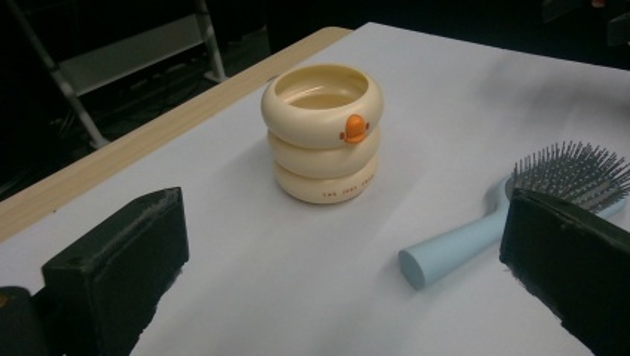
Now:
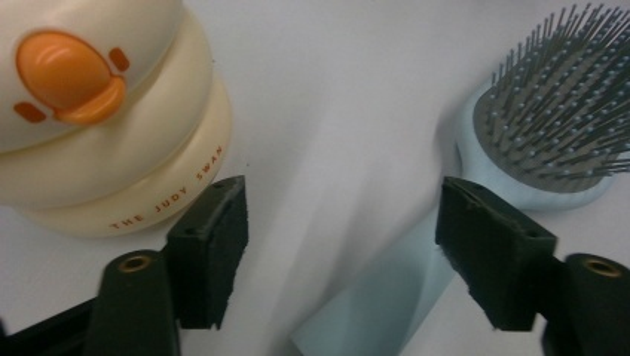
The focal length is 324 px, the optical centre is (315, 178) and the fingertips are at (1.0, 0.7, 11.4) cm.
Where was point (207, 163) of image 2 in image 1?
[366, 179]
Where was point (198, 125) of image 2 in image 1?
[369, 160]
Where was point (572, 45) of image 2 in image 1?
[562, 159]
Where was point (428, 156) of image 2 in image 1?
[479, 204]
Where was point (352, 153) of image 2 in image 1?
[436, 194]
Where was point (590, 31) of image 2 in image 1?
[572, 153]
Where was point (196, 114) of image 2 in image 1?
[371, 155]
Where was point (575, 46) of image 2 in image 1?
[564, 160]
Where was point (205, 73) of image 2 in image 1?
[378, 140]
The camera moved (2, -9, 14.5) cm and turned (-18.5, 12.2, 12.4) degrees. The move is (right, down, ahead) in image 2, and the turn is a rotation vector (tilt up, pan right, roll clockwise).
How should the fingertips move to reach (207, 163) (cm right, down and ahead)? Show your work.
Match in image 1: (366, 179)
Lens distortion: small
Without the rotation = (366, 179) rotated by (18.5, -12.2, -12.4) degrees = (285, 68)
Disparity in y = 68 - 163 = -95 px
Pixels from centre = 68 - 178 = -110 px
Depth = (focal length * move down - pixels from centre * move ahead) / disparity = (324 * (-9) - (-110) * 14.5) / (-95) = (-2916 - (-1595)) / (-95) = -1321 / (-95) = 13.9 cm
Right of the camera = (x - centre x) * depth / focal length = (207 - 315) * 13.9 / 324 = -4.6 cm
Down from the camera = (y - centre y) * depth / focal length = (163 - 178) * 13.9 / 324 = -0.6 cm
From the fingertips = (right, down, depth) - fingertips = (-4.6, -0.6, 13.9) - (1.0, 0.7, 11.4) = (-5.6, -1.3, 2.5) cm
Between the fingers? no
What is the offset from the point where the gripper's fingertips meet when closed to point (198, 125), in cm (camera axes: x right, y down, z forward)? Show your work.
Match in image 1: (369, 160)
Lens distortion: small
Without the rotation = (369, 160) rotated by (18.5, -12.2, -12.4) degrees = (283, 46)
Disparity in x = 283 - 198 = 85 px
Pixels from centre = 283 - 315 = -32 px
Depth = (focal length * move right - pixels from centre * move ahead) / disparity = (324 * 2 - (-32) * 14.5) / 85 = (648 - (-464)) / 85 = 1112 / 85 = 13.1 cm
Right of the camera = (x - centre x) * depth / focal length = (198 - 315) * 13.1 / 324 = -4.7 cm
Down from the camera = (y - centre y) * depth / focal length = (125 - 178) * 13.1 / 324 = -2.1 cm
From the fingertips = (right, down, depth) - fingertips = (-4.7, -2.1, 13.1) - (1.0, 0.7, 11.4) = (-5.7, -2.8, 1.7) cm
Between the fingers? no
